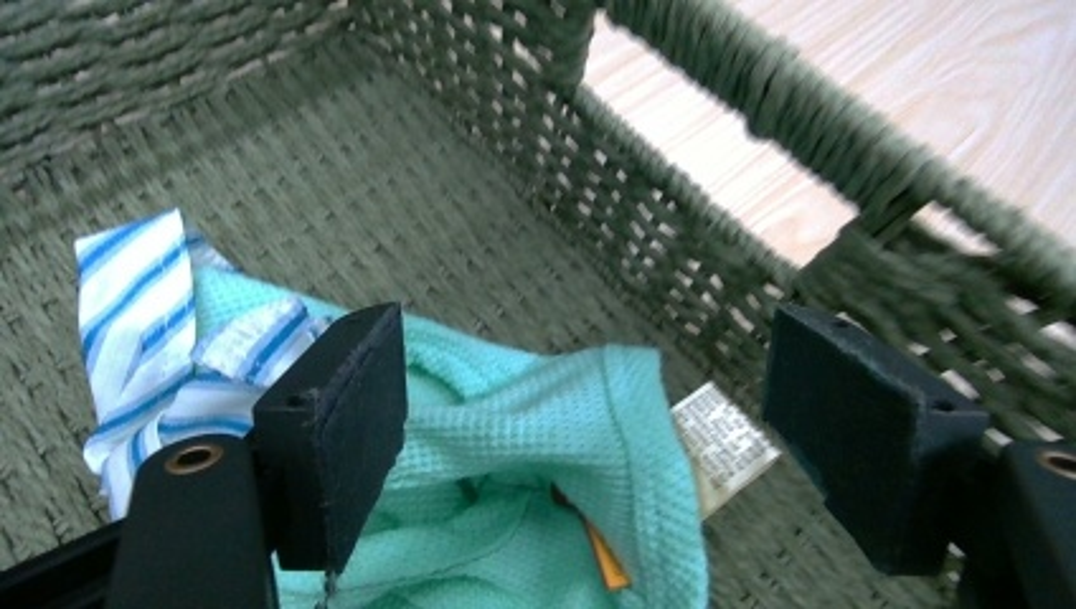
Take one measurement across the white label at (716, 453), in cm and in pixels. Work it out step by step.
True size ≈ 3.4 cm
Endpoints: (677, 403), (743, 486)
Apparent size = √((743 - 677)² + (486 - 403)²) = 106 px
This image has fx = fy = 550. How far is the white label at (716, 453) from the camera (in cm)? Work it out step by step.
Depth = focal length × true size / apparent size = 550 × 3.4 / 106 = 17.6 cm
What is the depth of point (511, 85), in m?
0.191
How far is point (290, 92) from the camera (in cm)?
24.5
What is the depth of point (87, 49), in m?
0.203
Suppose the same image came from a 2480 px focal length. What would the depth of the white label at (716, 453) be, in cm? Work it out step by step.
Depth = focal length × true size / apparent size = 2480 × 3.4 / 106 = 79.5 cm
